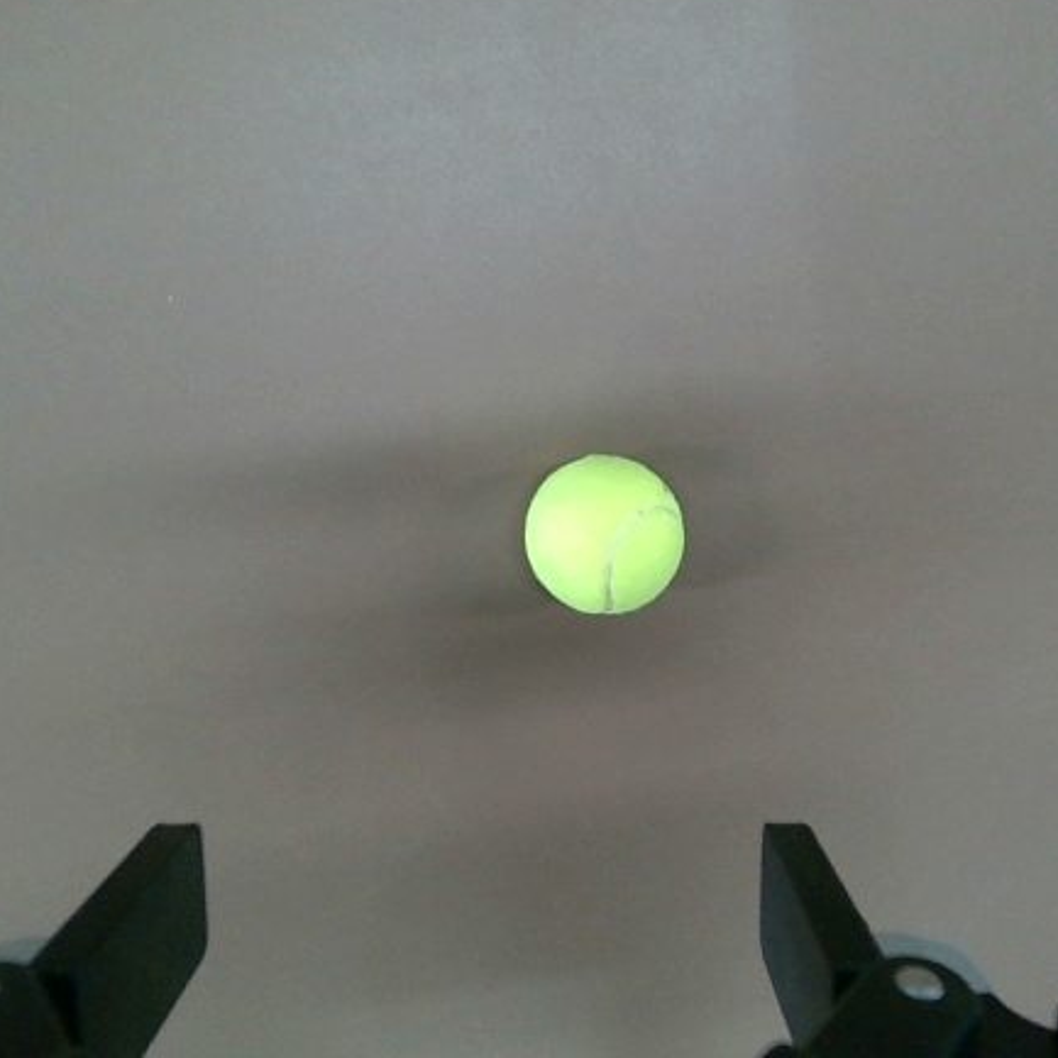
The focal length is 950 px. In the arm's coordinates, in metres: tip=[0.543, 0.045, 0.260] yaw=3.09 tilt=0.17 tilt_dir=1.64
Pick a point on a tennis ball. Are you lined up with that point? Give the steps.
Tennis ball: at (604, 536)
Going straight down, the gripper lands at: (508, 472)
Gap right in the image ≈ 0.039 m
Gap up in the image ≈ -0.013 m
Image right, in the arm's axes = (cos(yaw), sin(yaw)) = (cos(3.09), sin(3.09)) = (-0.999, 0.052)
Image up, in the arm's axes = (-sin(yaw), cos(yaw)) = (-0.052, -0.999)
Move = gap right × image right + gap up × image up = 0.039 × (-0.999, 0.052) + (-0.013) × (-0.052, -0.999) = (-0.038, 0.015) m
Target = tip + move = (0.543, 0.045) + (-0.038, 0.015) = (0.505, 0.060) m
Distance to move = √((-0.038)² + 0.015²) = 0.041 m
Lined up (within 0.02 m)? 0.041 ≥ 0.02, so no
